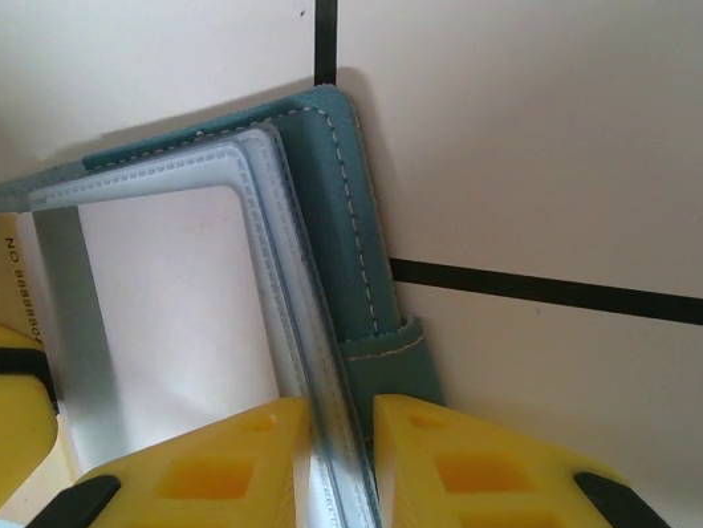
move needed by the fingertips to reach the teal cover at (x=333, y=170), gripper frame The teal cover at (x=333, y=170) is 0.2 cm left, 4.3 cm up and 1.1 cm forward.
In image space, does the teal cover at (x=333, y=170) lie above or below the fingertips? The teal cover at (x=333, y=170) appears above the fingertips in the picture.
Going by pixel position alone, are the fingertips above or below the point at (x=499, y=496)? In the picture, the fingertips are above the point at (x=499, y=496).
